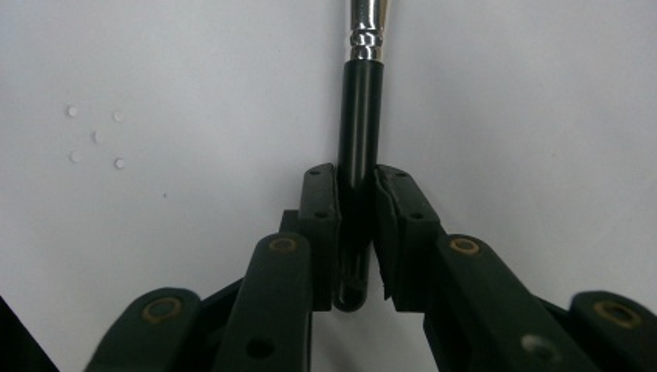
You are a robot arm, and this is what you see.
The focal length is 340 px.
Can you tell me which is farther away, the brush handle at x=361, y=93 or pixel x=646, y=96?

Pixel x=646, y=96.

camera to pixel x=561, y=262 distance pls

11 cm.

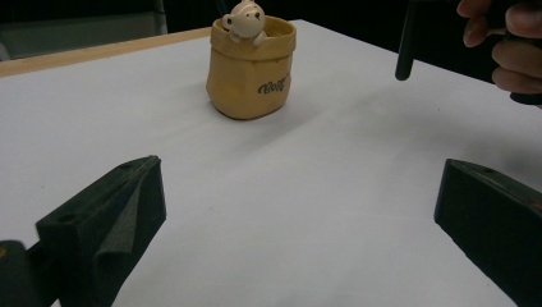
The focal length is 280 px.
Can you tell me which is farther away, the yellow bag-shaped pot at x=251, y=68 or the tabletop at x=307, y=211?

The yellow bag-shaped pot.

camera to pixel x=37, y=198 distance pls

18 cm.

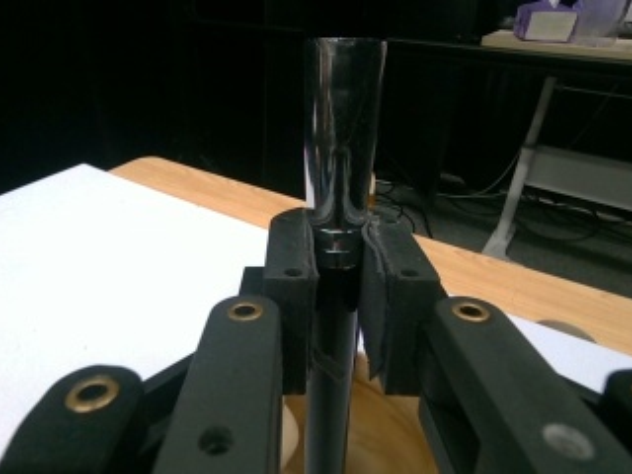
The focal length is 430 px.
Can you tell me which is farther away, pixel x=512, y=344 or pixel x=597, y=109?

Pixel x=597, y=109.

camera to pixel x=52, y=157 distance pls

118 cm.

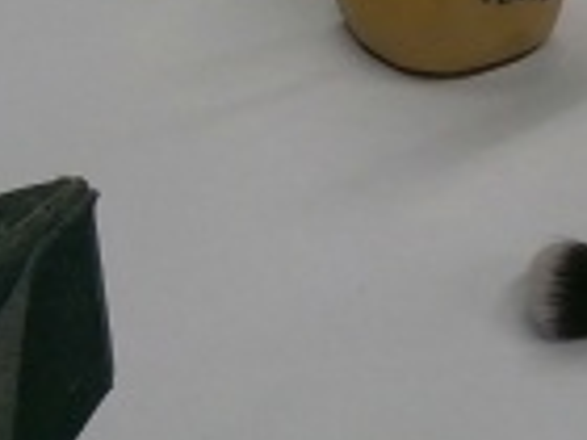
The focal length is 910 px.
Can you tell me which is farther away, pixel x=249, y=425 or pixel x=324, y=52?

Pixel x=324, y=52.

camera to pixel x=509, y=14 distance pls

30 cm.

